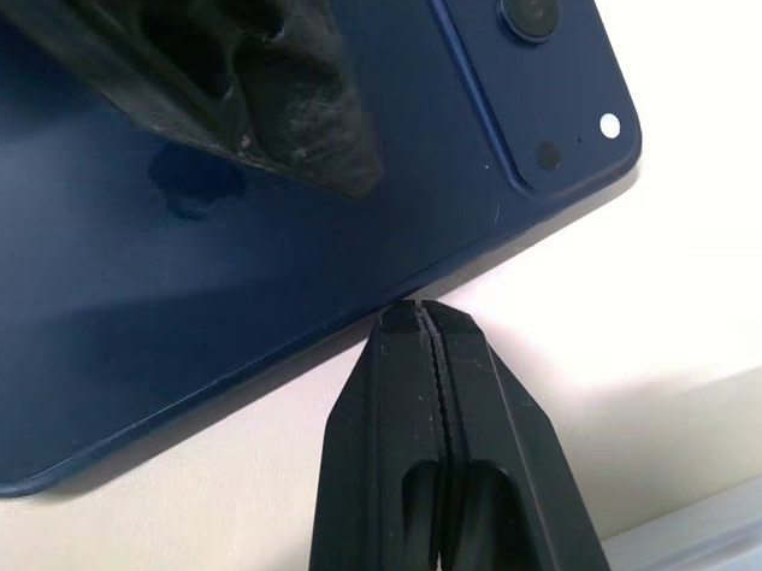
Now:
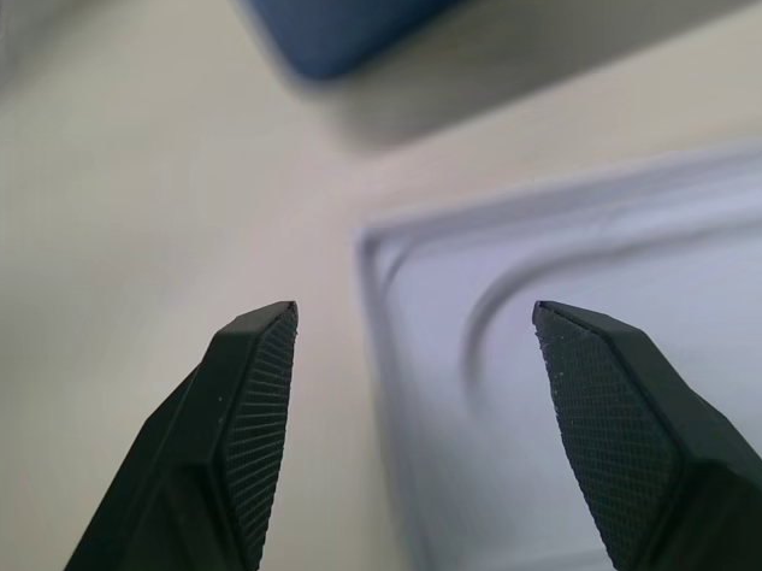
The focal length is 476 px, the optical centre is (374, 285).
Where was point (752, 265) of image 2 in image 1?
out of view
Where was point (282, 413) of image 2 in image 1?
on the gripper
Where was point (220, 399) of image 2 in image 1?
on the gripper
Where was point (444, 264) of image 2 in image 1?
out of view
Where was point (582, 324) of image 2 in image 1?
on the gripper
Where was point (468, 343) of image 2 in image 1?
out of view
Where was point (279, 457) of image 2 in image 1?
on the gripper
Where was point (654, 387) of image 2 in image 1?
on the gripper
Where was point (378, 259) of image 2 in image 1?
out of view
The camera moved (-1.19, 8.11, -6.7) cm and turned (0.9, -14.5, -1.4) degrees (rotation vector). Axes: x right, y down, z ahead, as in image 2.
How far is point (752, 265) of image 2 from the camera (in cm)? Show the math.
Same point in image 1: out of view, so can't triangulate
Depth ≈ 12.7 cm
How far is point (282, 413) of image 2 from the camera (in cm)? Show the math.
Same point in image 1: it moves with the camera, so can't triangulate
Depth ≈ 8.6 cm
